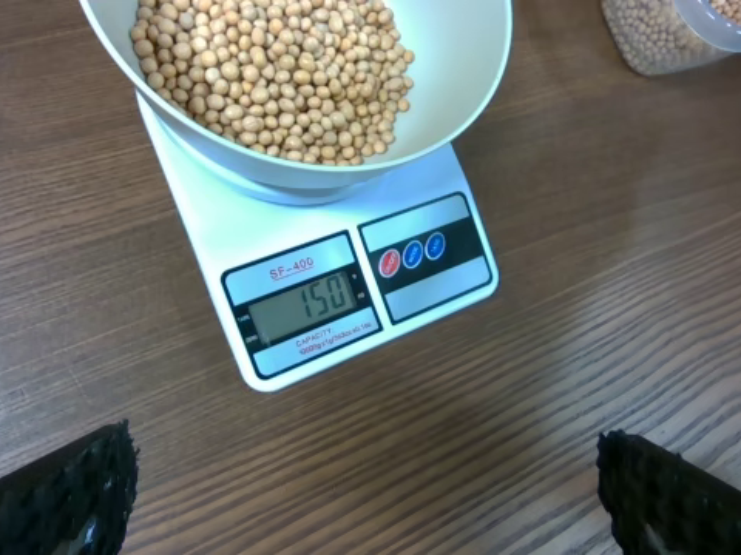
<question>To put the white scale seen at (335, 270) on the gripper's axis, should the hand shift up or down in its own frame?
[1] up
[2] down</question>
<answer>2</answer>
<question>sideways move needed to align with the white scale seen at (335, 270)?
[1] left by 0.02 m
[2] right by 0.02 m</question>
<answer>1</answer>
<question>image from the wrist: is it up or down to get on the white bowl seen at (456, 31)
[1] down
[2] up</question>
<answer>2</answer>
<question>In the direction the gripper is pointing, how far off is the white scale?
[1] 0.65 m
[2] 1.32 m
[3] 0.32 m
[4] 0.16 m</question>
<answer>4</answer>
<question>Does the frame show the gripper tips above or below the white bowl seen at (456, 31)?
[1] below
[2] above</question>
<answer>1</answer>
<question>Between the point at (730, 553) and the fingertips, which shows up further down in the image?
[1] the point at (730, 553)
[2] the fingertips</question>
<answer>1</answer>
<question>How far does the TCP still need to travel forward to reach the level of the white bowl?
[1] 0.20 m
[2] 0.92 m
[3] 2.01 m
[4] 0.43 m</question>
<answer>1</answer>
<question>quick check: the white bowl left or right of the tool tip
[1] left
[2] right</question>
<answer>2</answer>
